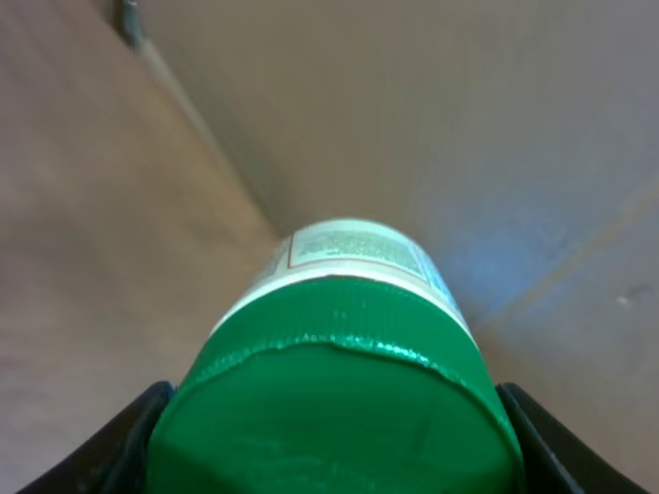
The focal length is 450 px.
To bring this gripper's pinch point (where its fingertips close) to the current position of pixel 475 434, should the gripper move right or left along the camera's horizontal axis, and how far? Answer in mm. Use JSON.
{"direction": "right", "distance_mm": 18}

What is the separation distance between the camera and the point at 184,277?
411mm

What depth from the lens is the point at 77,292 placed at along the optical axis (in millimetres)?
369

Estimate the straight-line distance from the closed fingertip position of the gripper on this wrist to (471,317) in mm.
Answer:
255

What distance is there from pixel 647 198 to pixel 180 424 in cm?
24.0

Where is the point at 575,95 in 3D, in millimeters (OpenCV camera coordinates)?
(129, -79, 226)

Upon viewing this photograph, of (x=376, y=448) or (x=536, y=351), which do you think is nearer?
(x=376, y=448)

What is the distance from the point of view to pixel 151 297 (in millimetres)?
389

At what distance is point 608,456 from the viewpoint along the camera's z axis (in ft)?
0.911

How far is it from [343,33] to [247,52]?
0.141 m

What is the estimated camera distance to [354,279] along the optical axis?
86 mm

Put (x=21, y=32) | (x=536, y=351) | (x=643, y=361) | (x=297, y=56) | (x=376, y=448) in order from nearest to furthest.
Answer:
1. (x=376, y=448)
2. (x=643, y=361)
3. (x=536, y=351)
4. (x=297, y=56)
5. (x=21, y=32)

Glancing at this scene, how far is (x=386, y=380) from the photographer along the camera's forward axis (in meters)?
0.067

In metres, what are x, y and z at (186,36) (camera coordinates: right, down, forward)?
(-0.167, -0.247, 0.526)

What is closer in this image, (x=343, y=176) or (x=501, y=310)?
(x=501, y=310)

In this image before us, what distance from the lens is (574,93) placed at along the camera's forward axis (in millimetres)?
226

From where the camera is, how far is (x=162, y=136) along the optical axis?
0.515m

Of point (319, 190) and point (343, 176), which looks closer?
point (343, 176)

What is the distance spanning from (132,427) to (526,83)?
25.4cm

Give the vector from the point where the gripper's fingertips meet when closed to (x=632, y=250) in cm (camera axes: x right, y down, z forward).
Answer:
(15.7, -3.3, 13.4)

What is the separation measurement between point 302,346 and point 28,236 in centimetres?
40.6

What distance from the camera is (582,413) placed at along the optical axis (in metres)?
0.282

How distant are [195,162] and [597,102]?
406 mm

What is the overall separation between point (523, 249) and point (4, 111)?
1.664 feet

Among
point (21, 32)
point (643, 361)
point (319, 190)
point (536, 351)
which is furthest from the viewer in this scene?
point (21, 32)

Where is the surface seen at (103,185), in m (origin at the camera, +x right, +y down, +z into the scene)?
(-0.221, -0.060, 0.445)

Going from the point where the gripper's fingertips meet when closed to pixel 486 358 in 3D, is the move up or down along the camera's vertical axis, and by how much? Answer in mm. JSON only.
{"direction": "down", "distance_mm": 49}
